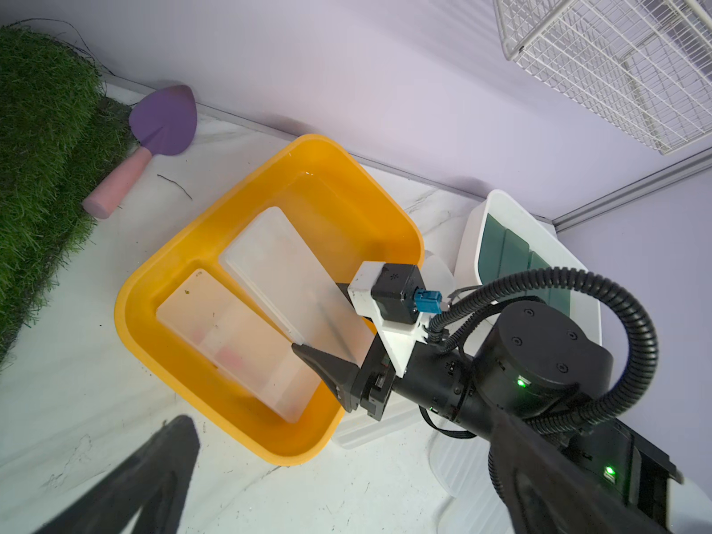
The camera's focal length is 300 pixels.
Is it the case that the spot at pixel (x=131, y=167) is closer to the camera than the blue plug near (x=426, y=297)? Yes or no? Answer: no
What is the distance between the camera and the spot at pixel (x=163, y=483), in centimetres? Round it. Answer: Maybe 8cm.
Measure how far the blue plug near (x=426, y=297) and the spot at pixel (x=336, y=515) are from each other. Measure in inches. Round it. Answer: I'd say 12in.
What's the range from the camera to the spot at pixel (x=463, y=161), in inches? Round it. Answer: Roughly 24in.
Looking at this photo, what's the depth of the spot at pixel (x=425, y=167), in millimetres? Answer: Depth: 625mm.
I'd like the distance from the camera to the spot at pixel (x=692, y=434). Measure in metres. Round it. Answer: I'd say 0.62m.
